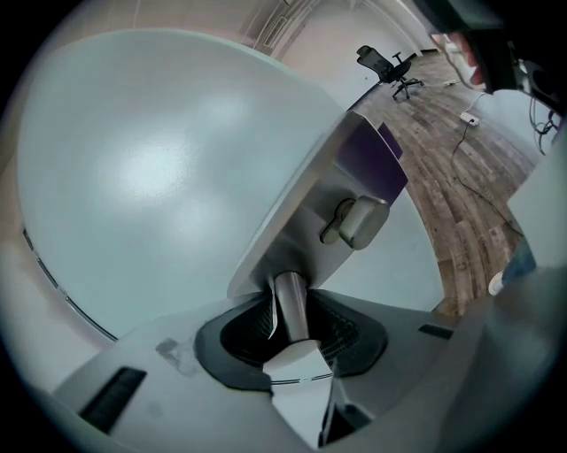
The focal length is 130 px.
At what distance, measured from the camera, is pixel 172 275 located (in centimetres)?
43.2

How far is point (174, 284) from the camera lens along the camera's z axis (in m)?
0.424

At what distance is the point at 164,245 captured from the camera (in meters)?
0.442

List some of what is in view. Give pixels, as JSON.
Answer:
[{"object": "office chair", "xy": [387, 65]}, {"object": "thumb-turn knob", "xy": [358, 222]}]
